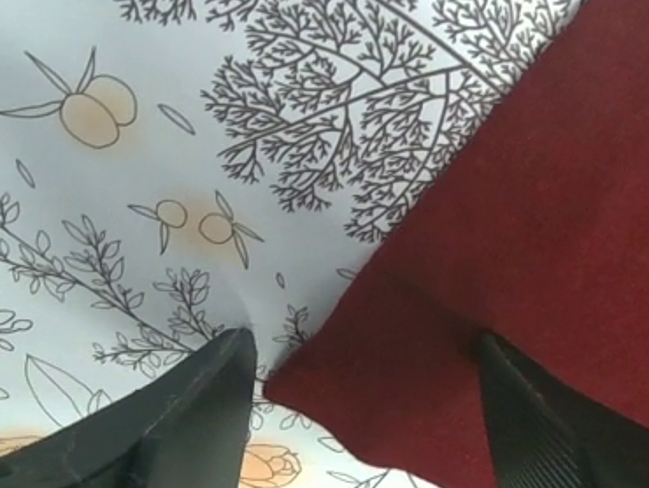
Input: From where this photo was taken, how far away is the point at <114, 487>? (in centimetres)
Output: Around 7.3 centimetres
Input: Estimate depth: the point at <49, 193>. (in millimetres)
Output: Around 136 millimetres
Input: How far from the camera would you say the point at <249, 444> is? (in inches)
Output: Around 6.6 inches
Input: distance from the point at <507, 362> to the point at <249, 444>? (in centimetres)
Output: Around 7.4 centimetres
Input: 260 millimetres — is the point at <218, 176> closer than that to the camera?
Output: Yes
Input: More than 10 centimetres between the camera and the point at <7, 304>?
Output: Yes
